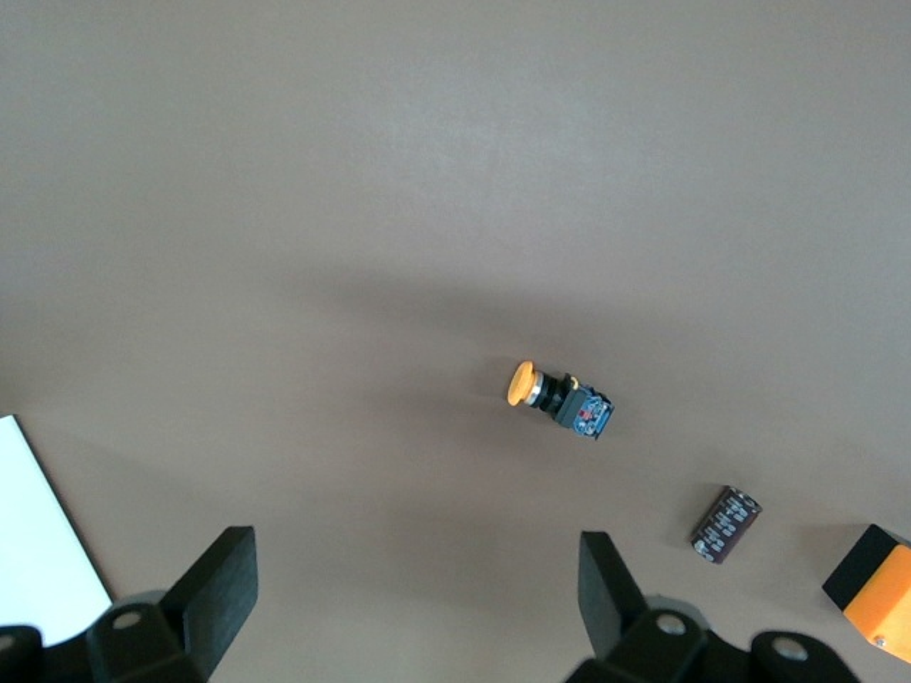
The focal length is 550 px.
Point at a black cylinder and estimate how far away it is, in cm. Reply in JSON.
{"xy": [726, 524], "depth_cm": 46.2}
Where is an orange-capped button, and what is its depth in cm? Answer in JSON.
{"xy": [554, 399], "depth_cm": 44.3}
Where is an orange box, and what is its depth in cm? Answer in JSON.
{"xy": [876, 584], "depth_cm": 45.0}
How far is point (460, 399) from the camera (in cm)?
47.6
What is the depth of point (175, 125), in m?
0.44
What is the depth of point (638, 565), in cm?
50.3
